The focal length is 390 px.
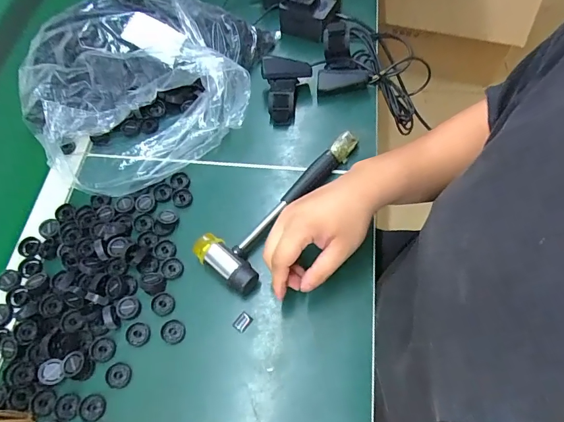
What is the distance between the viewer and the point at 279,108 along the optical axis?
0.535 metres

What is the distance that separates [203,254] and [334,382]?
0.639 feet

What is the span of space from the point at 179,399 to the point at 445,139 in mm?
385

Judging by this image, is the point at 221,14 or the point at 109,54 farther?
the point at 221,14

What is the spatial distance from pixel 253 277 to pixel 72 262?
0.217m

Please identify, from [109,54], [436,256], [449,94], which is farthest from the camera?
[449,94]

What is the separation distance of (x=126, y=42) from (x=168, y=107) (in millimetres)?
97

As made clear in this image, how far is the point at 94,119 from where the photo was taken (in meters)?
0.525

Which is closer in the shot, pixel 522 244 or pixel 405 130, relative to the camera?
pixel 522 244

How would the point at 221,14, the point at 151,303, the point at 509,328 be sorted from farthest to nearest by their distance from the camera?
the point at 221,14, the point at 151,303, the point at 509,328

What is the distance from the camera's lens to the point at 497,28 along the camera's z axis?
1.178 metres

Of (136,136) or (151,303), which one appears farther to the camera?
(136,136)

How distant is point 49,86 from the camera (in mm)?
489

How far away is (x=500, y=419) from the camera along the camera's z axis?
219 mm

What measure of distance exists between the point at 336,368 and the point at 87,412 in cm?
25.5

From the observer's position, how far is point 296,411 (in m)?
0.385

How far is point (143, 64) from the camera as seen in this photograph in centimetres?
49.1

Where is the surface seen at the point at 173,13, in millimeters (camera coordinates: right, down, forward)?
(-152, -276, 540)

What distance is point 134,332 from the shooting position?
417 millimetres

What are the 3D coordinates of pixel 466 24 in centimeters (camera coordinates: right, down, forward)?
(55.0, -55.5, 116.9)

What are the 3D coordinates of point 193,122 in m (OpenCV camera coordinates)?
(-0.123, -0.122, 0.533)

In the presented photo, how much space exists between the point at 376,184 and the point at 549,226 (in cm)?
17.7

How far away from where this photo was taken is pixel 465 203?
29.4cm
